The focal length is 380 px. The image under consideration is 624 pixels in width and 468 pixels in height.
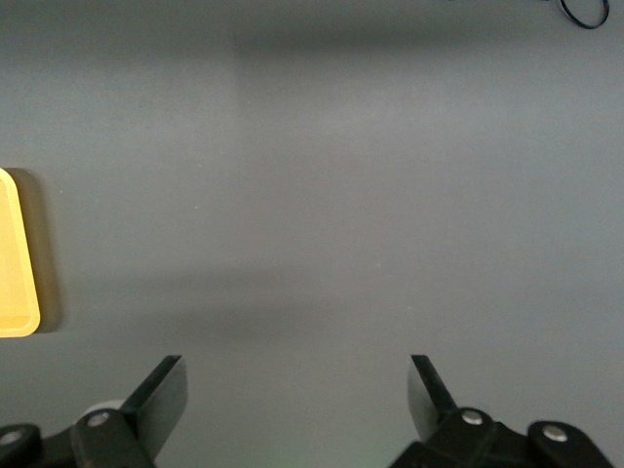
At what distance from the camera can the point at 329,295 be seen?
59.7cm

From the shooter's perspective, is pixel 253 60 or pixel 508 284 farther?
pixel 508 284

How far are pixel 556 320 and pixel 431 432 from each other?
607 mm

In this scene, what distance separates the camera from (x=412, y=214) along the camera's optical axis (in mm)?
571

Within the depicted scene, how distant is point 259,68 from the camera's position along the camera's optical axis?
0.53m

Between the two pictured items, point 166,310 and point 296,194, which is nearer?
point 296,194

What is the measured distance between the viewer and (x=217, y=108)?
543 millimetres

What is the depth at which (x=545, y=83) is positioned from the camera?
1.752 feet

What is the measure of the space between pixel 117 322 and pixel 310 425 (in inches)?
14.38

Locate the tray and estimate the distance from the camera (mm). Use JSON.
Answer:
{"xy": [15, 284], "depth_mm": 595}

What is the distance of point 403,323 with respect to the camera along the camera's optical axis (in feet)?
1.99

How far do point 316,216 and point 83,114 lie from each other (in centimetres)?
37.3

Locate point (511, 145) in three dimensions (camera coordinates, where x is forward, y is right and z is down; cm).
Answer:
(55.1, 28.9, -13.2)

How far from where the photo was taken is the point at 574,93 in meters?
0.54

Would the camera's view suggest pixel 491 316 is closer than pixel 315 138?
No

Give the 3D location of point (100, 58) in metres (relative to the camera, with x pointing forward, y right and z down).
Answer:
(0.531, -0.304, -0.252)

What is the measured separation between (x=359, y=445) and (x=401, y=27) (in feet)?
2.19

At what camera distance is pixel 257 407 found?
0.64 m
